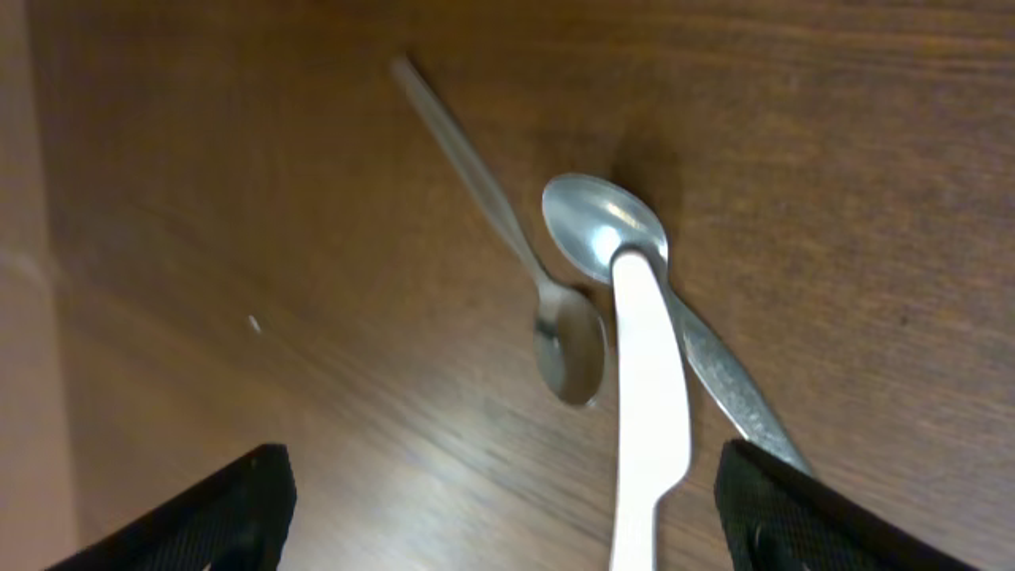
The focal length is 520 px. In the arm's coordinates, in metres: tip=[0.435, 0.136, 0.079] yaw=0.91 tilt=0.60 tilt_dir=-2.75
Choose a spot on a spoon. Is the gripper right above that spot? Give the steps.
Spoon: pixel (568, 335)
Spot straight below the gripper: (635, 356)
Gap right in the picture: about -0.024 m
Gap up in the picture: about 0.003 m
Picture right, in the arm's axes = (cos(yaw), sin(yaw)) = (cos(0.91), sin(0.91)) = (0.614, 0.790)
Picture up, in the arm's axes = (-sin(yaw), cos(yaw)) = (-0.790, 0.614)
Move = gap right * picture right + gap up * picture up = -0.024 * (0.614, 0.790) + 0.003 * (-0.790, 0.614) = (-0.017, -0.017) m
New position = tip + move = (0.435, 0.136) + (-0.017, -0.017) = (0.418, 0.119) m
Length of the move = sqrt((-0.017)^2 + (-0.017)^2) = 0.024 m
Lined up (within 0.02 m)? 0.024 >= 0.02, so no
